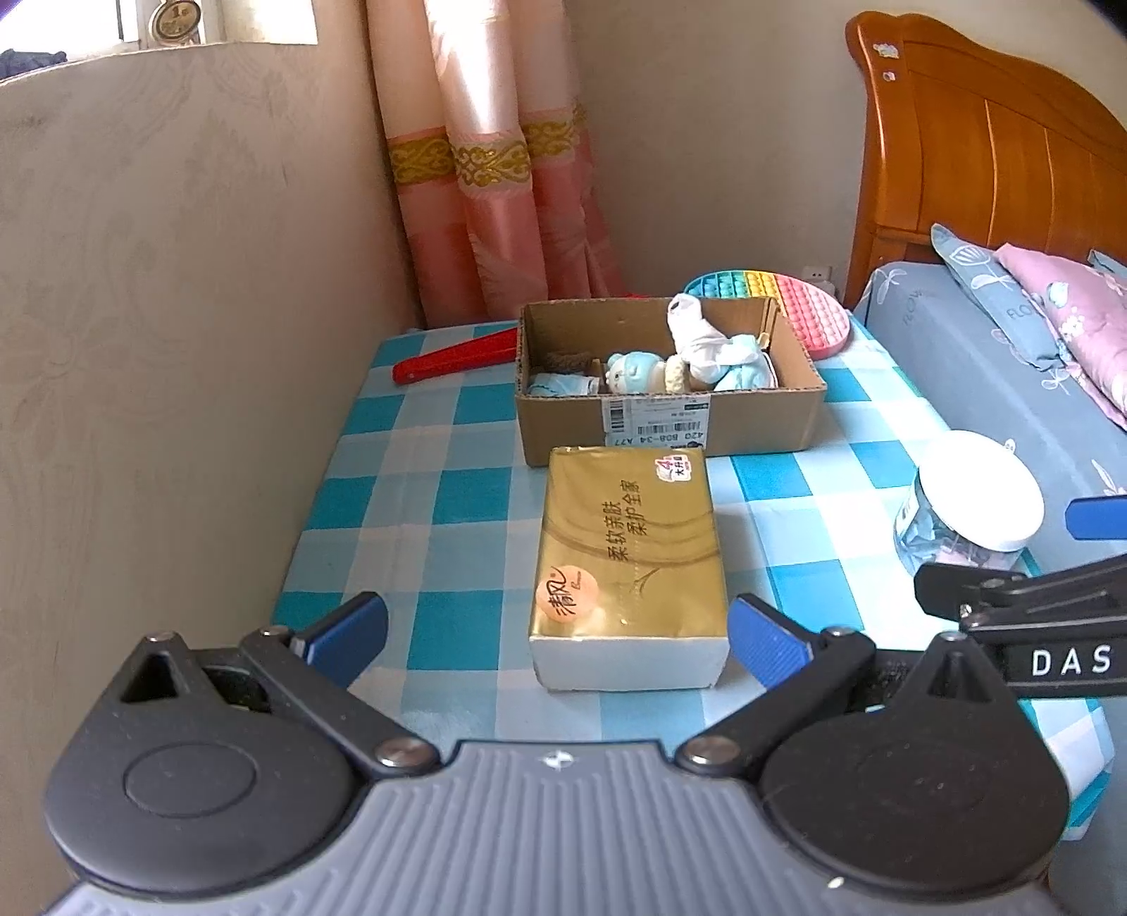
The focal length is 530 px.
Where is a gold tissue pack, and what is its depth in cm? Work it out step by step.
Location: (626, 564)
Edge pixels: (536, 569), (723, 569)
Size in the image = 723 - 536 = 187 px
Actual size ≈ 9.1 cm
Distance from the camera = focal length × actual size / size in the image = 530 × 9.1 / 187 = 25.8 cm
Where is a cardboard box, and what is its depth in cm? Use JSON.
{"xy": [670, 422], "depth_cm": 35.8}
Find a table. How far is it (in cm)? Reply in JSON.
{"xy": [395, 451], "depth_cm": 42.7}
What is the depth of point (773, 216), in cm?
107.4
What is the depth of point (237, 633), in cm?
27.4
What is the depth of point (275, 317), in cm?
34.4
